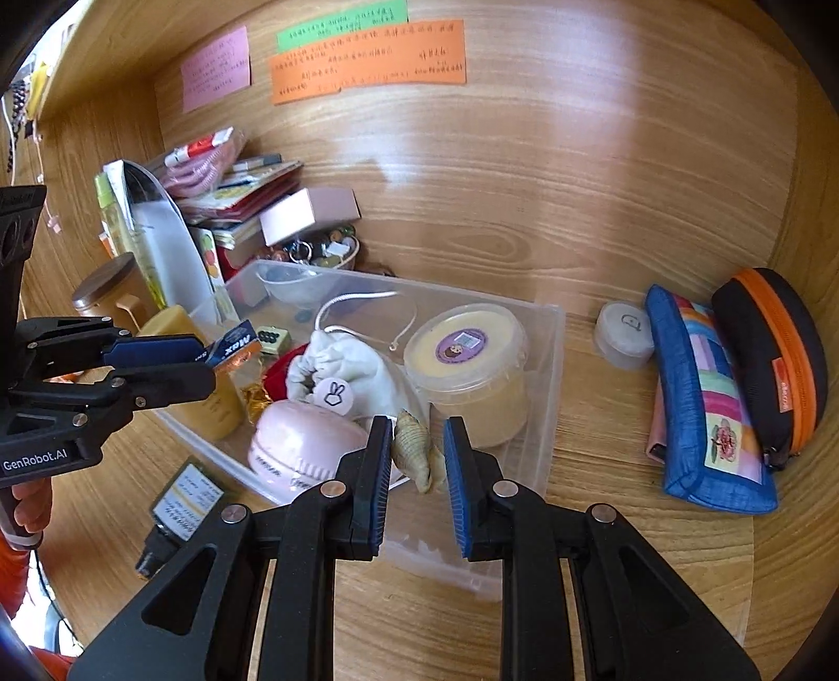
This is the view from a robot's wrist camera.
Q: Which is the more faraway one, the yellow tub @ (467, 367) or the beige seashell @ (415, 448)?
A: the yellow tub
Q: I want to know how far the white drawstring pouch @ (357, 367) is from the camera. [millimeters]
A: around 189 millimeters
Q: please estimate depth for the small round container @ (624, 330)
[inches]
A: around 9.5 inches
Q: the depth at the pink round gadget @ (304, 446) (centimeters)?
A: around 12.7 centimeters
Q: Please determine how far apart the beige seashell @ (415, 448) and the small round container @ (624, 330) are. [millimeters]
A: around 230 millimeters
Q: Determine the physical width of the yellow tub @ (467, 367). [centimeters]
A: around 8.2 centimeters
